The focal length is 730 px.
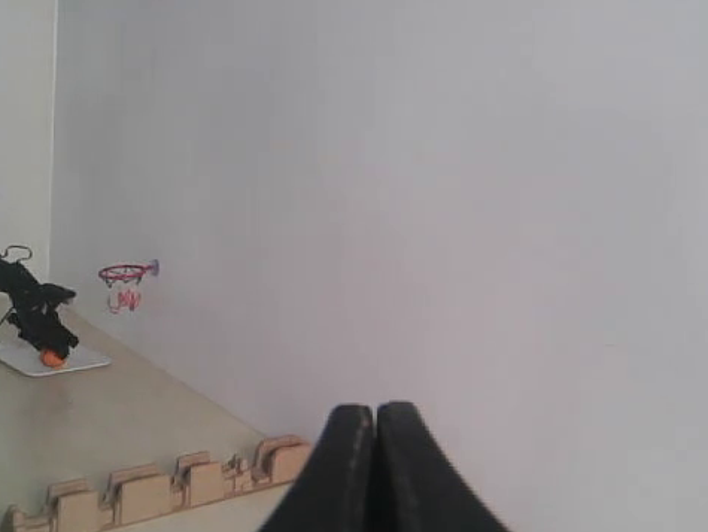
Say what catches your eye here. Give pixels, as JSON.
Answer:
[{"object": "small red hoop", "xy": [127, 277]}]

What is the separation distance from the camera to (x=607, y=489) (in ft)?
2.692

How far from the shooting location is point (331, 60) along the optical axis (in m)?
1.139

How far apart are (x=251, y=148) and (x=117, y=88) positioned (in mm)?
567

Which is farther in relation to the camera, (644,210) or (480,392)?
(480,392)

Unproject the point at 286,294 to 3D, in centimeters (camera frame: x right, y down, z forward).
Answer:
(-11.5, 4.9, 126.1)

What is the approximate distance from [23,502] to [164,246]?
64.3cm

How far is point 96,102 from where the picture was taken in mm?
1791

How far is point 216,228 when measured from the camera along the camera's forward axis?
4.654ft

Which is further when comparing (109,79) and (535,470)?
(109,79)

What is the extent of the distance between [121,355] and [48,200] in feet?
1.824

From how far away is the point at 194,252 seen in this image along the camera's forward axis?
1.491 m

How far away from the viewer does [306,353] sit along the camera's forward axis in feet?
4.044

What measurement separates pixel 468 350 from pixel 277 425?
0.481m

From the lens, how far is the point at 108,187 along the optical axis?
1767mm

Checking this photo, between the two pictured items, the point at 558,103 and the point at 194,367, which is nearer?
the point at 558,103

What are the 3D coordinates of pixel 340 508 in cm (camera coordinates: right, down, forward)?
(-0.2, 2.8, 8.5)

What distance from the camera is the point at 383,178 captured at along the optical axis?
1.065 metres
